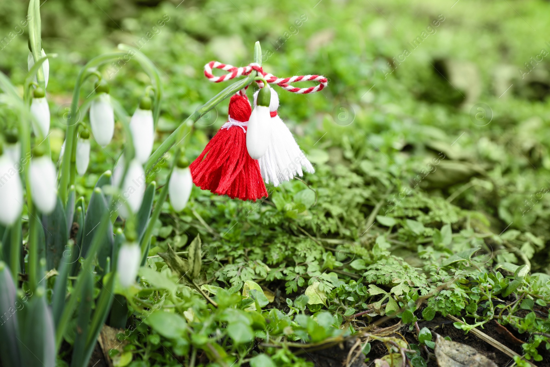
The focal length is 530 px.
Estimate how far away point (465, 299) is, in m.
0.24
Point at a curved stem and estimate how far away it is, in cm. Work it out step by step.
Location: (73, 117)
Edges: (61, 201), (96, 56)
Size in pixels = sqrt((96 - 61)**2 + (201 - 56)**2) = 149 px
True size ~ 5.2 cm
Depth = focal length * true size / size in pixels = 530 * 5.2 / 149 = 18.5 cm
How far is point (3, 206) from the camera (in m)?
0.15
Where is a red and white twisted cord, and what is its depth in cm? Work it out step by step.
Location: (265, 75)
Edges: (205, 68), (326, 85)
Size in pixels = sqrt((326 - 205)**2 + (85 - 68)**2) = 122 px
True size ~ 5.0 cm
Depth = focal length * true size / size in pixels = 530 * 5.0 / 122 = 21.7 cm
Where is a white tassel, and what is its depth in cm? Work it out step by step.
Location: (282, 151)
Edges: (272, 88), (287, 180)
Size in pixels = sqrt((287 - 272)**2 + (180 - 88)**2) = 93 px
True size ~ 3.9 cm
Depth = focal length * true size / size in pixels = 530 * 3.9 / 93 = 22.2 cm
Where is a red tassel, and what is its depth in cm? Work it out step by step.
Location: (230, 159)
Edges: (228, 195), (234, 95)
Size in pixels = sqrt((234 - 228)**2 + (195 - 95)**2) = 100 px
True size ~ 4.3 cm
Depth = focal length * true size / size in pixels = 530 * 4.3 / 100 = 22.8 cm
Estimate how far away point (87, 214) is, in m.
0.20
